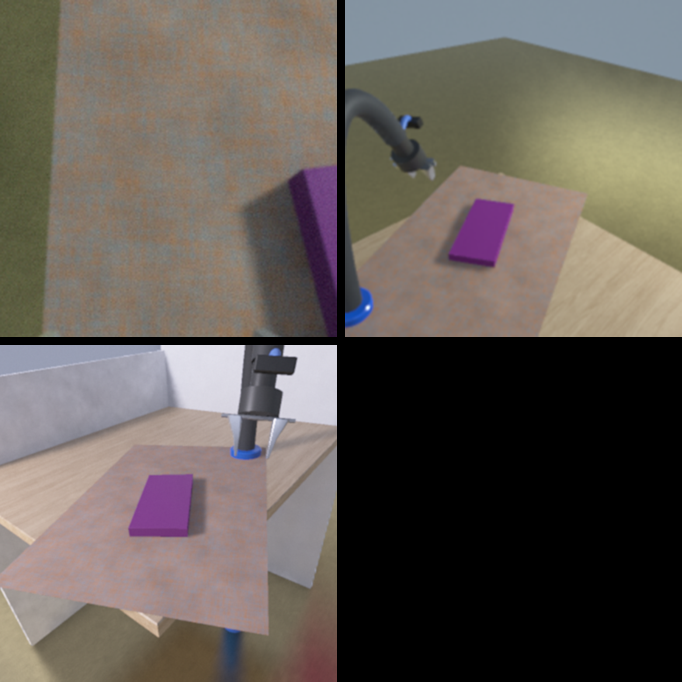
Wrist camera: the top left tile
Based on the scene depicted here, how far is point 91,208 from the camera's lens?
269 mm

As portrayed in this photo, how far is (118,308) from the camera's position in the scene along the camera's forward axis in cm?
25.3

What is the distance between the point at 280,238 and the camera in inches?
11.21

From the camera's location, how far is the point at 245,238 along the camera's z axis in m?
0.281

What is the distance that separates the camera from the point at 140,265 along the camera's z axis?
0.263 metres

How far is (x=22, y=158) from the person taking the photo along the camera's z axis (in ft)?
3.578

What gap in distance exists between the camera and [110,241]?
26.5 cm

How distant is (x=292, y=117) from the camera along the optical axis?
1.035ft
